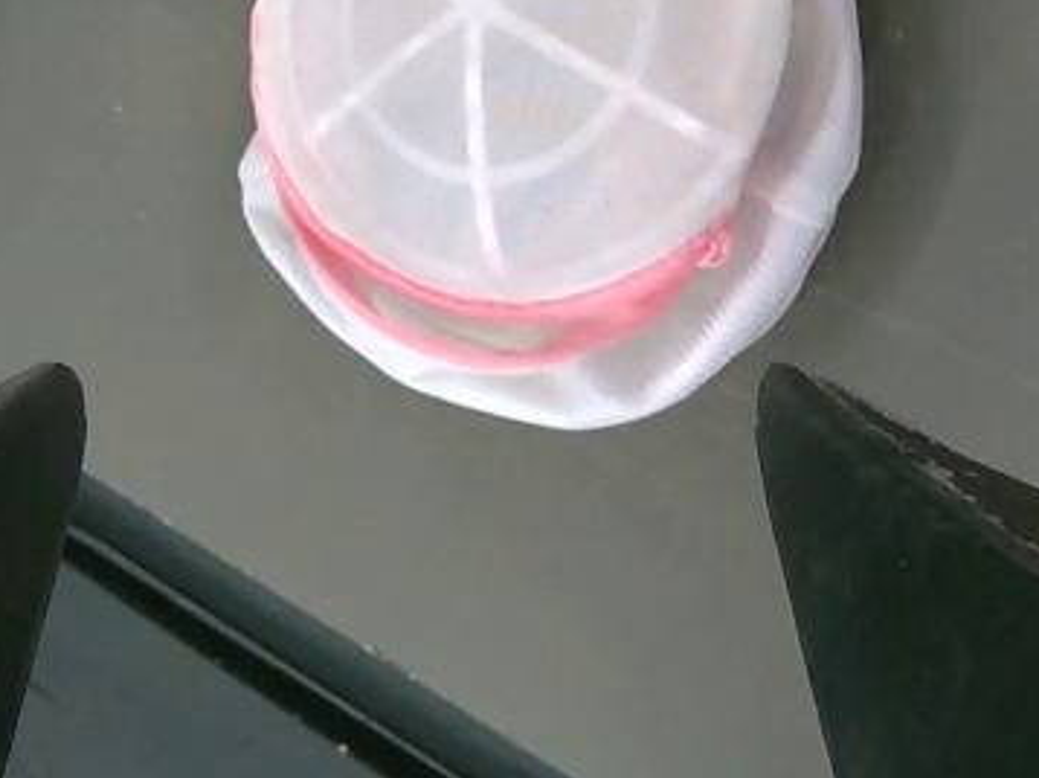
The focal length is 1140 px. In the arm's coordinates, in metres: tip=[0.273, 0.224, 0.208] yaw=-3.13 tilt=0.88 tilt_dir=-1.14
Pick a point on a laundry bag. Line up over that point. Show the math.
Laundry bag: pixel (547, 166)
Where the gripper would land: (683, 268)
Gap right in the image ~ -0.033 m
Gap up in the image ~ 0.024 m
Image right, in the arm's axes = (cos(yaw), sin(yaw)) = (cos(-3.13), sin(-3.13)) = (-1.000, -0.012)
Image up, in the arm's axes = (-sin(yaw), cos(yaw)) = (0.012, -1.000)
Move = gap right * image right + gap up * image up = -0.033 * (-1.000, -0.012) + 0.024 * (0.012, -1.000) = (0.033, -0.024) m
Goal = tip + move = (0.273, 0.224) + (0.033, -0.024) = (0.306, 0.200) m
Length of the move = sqrt(0.033**2 + (-0.024)**2) = 0.041 m
Lined up before the move (within 0.02 m)? 0.041 >= 0.02, so no
